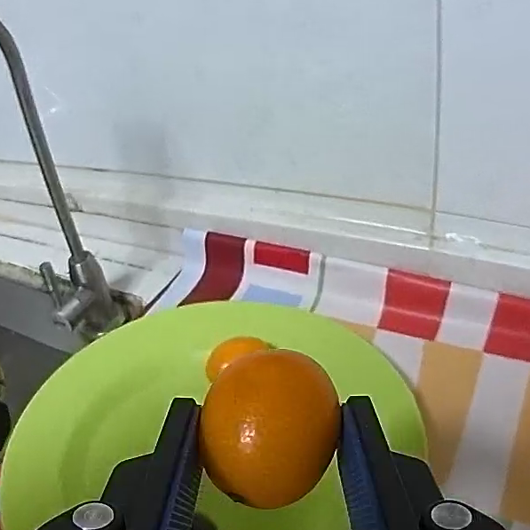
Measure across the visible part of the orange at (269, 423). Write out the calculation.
True span ~ 3.4 cm
Edge pixels: (262, 509), (276, 348)
Apparent span = sqrt((276 - 262)**2 + (509 - 348)**2) = 162 px
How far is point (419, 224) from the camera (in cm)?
34.1
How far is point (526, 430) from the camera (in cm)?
26.4
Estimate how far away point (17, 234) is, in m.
0.49
